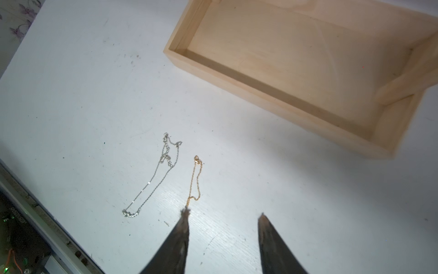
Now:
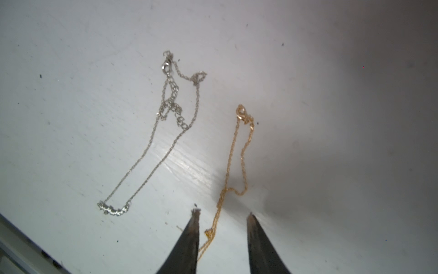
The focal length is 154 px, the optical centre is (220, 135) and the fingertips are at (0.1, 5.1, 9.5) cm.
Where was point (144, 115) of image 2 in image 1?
[153, 161]
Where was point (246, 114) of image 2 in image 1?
[198, 159]
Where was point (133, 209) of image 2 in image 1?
[141, 212]
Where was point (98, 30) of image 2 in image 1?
[136, 123]
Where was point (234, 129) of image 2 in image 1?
[193, 166]
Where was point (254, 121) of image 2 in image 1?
[202, 163]
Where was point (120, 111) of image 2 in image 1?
[141, 159]
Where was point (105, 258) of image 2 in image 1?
[120, 248]
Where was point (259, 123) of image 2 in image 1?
[204, 163]
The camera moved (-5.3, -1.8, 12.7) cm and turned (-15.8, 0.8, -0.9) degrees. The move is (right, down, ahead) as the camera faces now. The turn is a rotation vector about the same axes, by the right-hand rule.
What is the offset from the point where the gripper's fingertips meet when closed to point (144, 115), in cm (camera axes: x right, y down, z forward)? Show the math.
Same point in image 1: (153, 161)
Lens distortion: small
Without the rotation = (153, 161) rotated by (15.8, -0.8, 0.9) degrees = (151, 117)
Parallax in x = 151 - 144 = 7 px, too small to triangulate
Depth ≈ 11.7 cm
Right of the camera = (x - centre x) · depth / focal length = (144 - 220) · 11.7 / 154 = -5.8 cm
Down from the camera = (y - centre y) · depth / focal length = (115 - 135) · 11.7 / 154 = -1.5 cm
From the fingertips = (right, down, depth) - fingertips = (-5.8, -1.5, 11.7) - (0.1, 5.1, 9.5) = (-5.9, -6.6, 2.2) cm
Would the fingertips close on that exact spot? no
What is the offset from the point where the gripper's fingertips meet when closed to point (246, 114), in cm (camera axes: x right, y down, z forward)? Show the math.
Same point in image 1: (198, 159)
Lens distortion: small
Without the rotation = (198, 159) rotated by (15.8, -0.8, 0.9) degrees = (196, 116)
Parallax in x = 196 - 246 = -50 px
Pixels from centre = 196 - 220 = -24 px
Depth = (focal length · move right - pixels from centre · move ahead) / parallax = (154 · (-5.3) - (-24) · 12.7) / (-50) = (-816.2 - (-304.8)) / (-50) = -511.4 / (-50) = 10.2 cm
Right of the camera = (x - centre x) · depth / focal length = (246 - 220) · 10.2 / 154 = 1.7 cm
Down from the camera = (y - centre y) · depth / focal length = (114 - 135) · 10.2 / 154 = -1.4 cm
From the fingertips = (right, down, depth) - fingertips = (1.7, -1.4, 10.2) - (0.1, 5.1, 9.5) = (1.6, -6.5, 0.7) cm
Would the fingertips close on that exact spot? no
